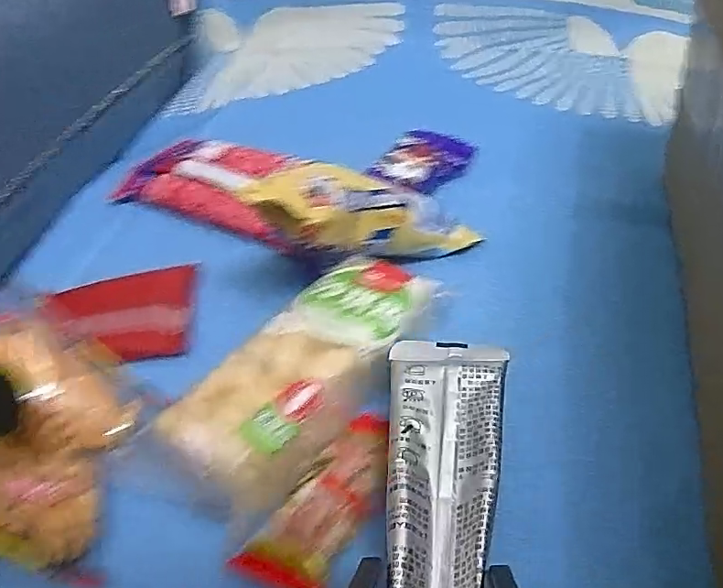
Would you say the surface at x=477, y=386 lies more than 36 cm from where the camera is? Write 1 for yes and 0 for no. 0
I want the one farther from the camera, the surface at x=526, y=153 or the surface at x=696, y=229. Use a full sentence. Of the surface at x=526, y=153 and the surface at x=696, y=229, the one sitting further away is the surface at x=526, y=153.
What's the distance from my viewpoint to the surface at x=402, y=211? Use a full sentence. Relative to the camera, the surface at x=402, y=211 sits at a depth of 27.1 cm.
Estimate the distance from the camera to the surface at x=686, y=246. Use a full sentence. Measured from the camera, the surface at x=686, y=246 is 26.3 cm away.
Tell me how far into the scene the surface at x=240, y=322 sits, measured from the camera. Use a full sentence. The camera depth at the surface at x=240, y=322 is 27.7 cm.
Quick sanity check: the surface at x=534, y=148 more than 82 cm out from the camera? Write 1 for yes and 0 for no. 0
How far does the surface at x=686, y=246 sit from the surface at x=526, y=153? Use a full sentence. The distance separating the surface at x=526, y=153 and the surface at x=686, y=246 is roughly 12.6 cm.
